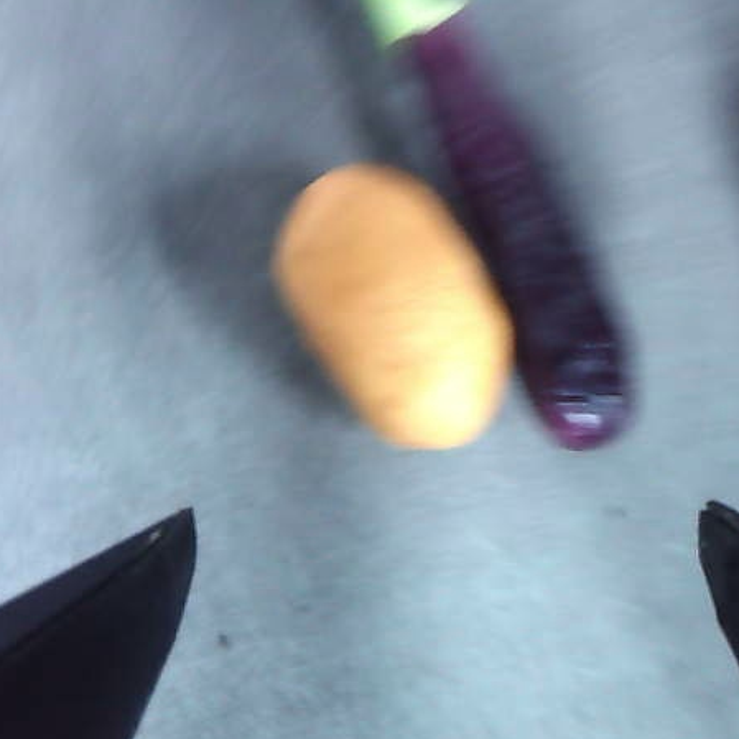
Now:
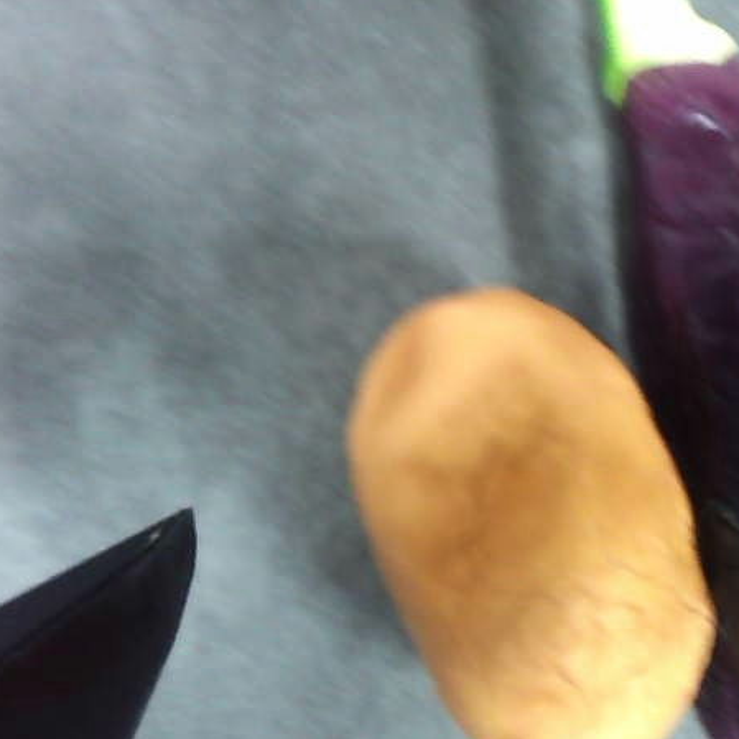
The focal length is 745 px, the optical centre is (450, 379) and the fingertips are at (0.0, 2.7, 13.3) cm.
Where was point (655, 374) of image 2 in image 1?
[462, 211]
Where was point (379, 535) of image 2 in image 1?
[299, 298]
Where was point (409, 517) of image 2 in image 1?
[312, 277]
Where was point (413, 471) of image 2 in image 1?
[309, 255]
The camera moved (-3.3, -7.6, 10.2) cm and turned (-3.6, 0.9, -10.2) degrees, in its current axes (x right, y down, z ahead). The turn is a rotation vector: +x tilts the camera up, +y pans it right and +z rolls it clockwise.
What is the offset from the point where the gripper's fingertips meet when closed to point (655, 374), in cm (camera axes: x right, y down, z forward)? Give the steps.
Match in image 1: (462, 211)
Lens distortion: small
Without the rotation = (462, 211) rotated by (3.6, -0.9, 10.2) degrees = (485, 165)
Shift in y = 165 - 374 = -209 px
Pixels from centre = 165 - 379 = -214 px
Depth = (focal length × move down - pixels from centre × move ahead) / shift = (745 × (-7.6) - (-214) × 10.2) / (-209) = (-5662 - (-2182.8)) / (-209) = -3479.2 / (-209) = 16.6 cm
Right of the camera = (x - centre x) × depth / focal length = (655 - 450) × 16.6 / 745 = 4.6 cm
Down from the camera = (y - centre y) × depth / focal length = (374 - 379) × 16.6 / 745 = -0.1 cm
Offset = (right, down, depth) - fingertips = (4.6, -0.1, 16.6) - (0.0, 2.7, 13.3) = (4.6, -2.8, 3.3) cm
Between the fingers? no
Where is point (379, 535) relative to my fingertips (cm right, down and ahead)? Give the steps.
Match in image 1: (299, 298)
Lens distortion: small
Without the rotation = (299, 298) rotated by (3.6, -0.9, 10.2) degrees = (306, 223)
Shift in y = 223 - 535 = -312 px
Pixels from centre = 223 - 379 = -156 px
Depth = (focal length × move down - pixels from centre × move ahead) / shift = (745 × (-7.6) - (-156) × 10.2) / (-312) = (-5662 - (-1591.2)) / (-312) = -4070.8 / (-312) = 13.0 cm
Right of the camera = (x - centre x) × depth / focal length = (379 - 450) × 13.0 / 745 = -1.2 cm
Down from the camera = (y - centre y) × depth / focal length = (535 - 379) × 13.0 / 745 = 2.7 cm
Offset = (right, down, depth) - fingertips = (-1.2, 2.7, 13.0) - (0.0, 2.7, 13.3) = (-1.2, 0.0, -0.3) cm
Between the fingers? yes
